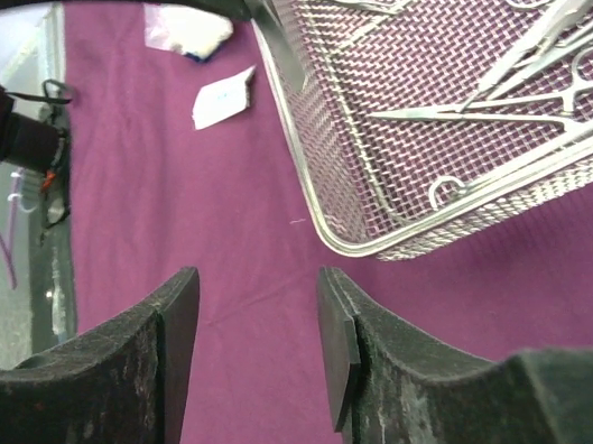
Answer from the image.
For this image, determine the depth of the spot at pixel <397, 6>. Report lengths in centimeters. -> About 31.4 cm
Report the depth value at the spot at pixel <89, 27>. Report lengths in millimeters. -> About 590 mm
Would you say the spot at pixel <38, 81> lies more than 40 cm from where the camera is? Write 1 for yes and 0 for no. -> 1
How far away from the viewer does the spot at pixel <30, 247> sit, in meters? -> About 0.548 m
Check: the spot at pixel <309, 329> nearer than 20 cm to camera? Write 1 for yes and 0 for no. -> 0
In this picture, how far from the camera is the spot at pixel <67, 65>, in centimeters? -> About 59.9 cm
